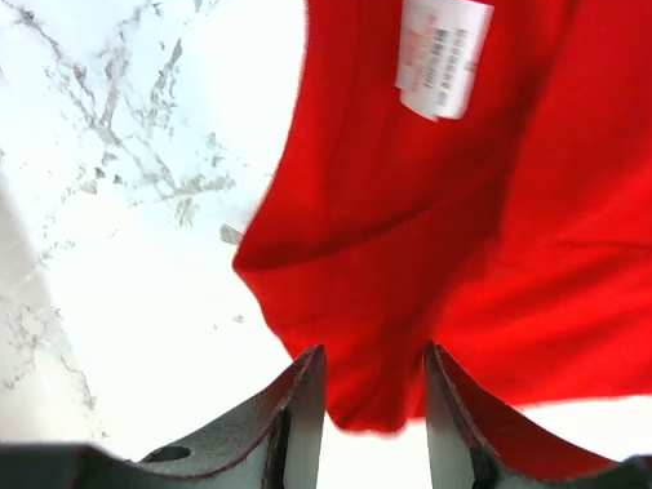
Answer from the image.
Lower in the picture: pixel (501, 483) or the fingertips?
Pixel (501, 483) is lower in the picture.

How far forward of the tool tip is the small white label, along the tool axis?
About 4.6 centimeters, forward only.

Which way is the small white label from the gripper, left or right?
I'd say right.

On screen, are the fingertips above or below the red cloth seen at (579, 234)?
In the photo, the fingertips are below the red cloth seen at (579, 234).

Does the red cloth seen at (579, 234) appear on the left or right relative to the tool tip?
That's right.

